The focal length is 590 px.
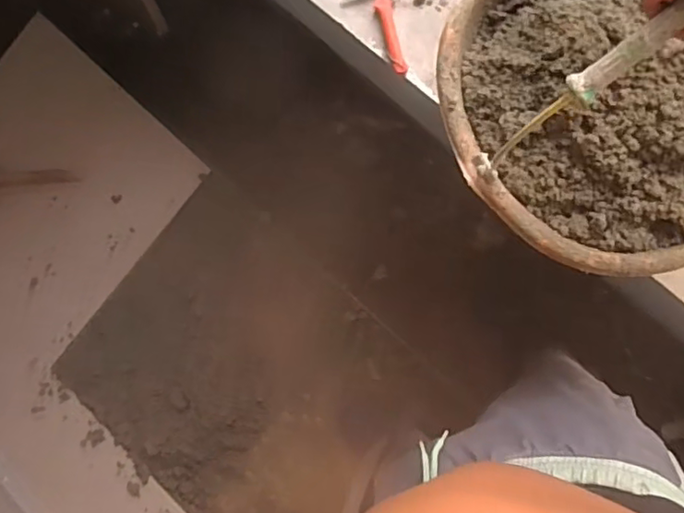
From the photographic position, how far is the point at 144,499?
1.307m

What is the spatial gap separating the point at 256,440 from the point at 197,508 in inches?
7.39

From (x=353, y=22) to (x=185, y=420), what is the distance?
0.923 meters

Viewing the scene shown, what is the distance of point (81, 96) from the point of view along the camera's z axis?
4.413 ft

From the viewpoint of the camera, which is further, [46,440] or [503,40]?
[46,440]

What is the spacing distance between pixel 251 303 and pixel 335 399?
27.3 cm

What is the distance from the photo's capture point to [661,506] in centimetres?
40.5

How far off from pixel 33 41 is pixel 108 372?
0.764 meters

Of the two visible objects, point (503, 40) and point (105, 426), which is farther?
point (105, 426)

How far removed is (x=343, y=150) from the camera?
1278mm

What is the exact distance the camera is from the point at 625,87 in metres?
0.432

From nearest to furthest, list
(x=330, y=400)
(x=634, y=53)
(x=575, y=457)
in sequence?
(x=634, y=53)
(x=575, y=457)
(x=330, y=400)

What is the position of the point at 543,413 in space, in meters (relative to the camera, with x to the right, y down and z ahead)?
(0.181, 0.139, 0.527)

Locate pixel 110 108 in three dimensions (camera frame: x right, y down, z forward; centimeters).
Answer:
(-51.6, -33.6, 133.2)

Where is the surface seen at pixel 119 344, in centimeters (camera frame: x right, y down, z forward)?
(-47.7, 18.6, 132.7)

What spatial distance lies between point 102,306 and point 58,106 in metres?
0.467

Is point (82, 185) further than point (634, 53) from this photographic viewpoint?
Yes

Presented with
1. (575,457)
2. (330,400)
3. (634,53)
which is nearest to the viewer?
(634,53)

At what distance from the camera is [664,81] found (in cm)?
42.9

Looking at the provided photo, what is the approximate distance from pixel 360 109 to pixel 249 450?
2.513 feet

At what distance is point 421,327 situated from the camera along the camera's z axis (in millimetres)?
1249

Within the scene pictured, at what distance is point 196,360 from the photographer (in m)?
1.287

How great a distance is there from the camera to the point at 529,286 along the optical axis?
1.163 metres
